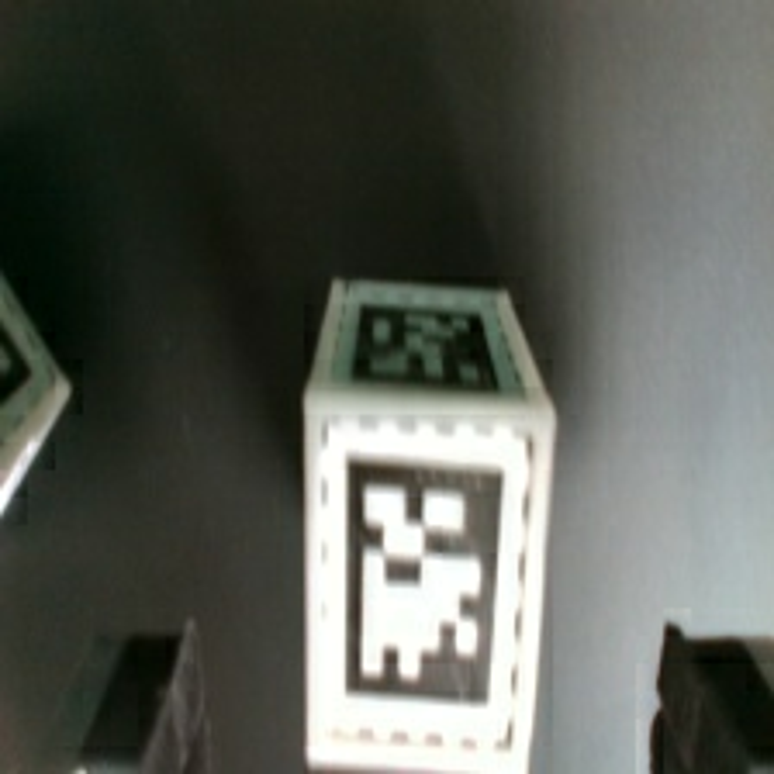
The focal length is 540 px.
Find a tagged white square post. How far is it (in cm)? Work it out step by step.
Location: (430, 416)
Edges: (306, 522), (544, 534)
Size in the image = sqrt((544 - 306)^2 + (534 - 522)^2) = 238 px
True size: about 3.0 cm
Distance = focal length * true size / size in the image = 540 * 3.0 / 238 = 6.8 cm
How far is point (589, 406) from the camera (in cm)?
9.8
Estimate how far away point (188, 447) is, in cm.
10.0
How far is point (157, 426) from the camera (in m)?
0.099
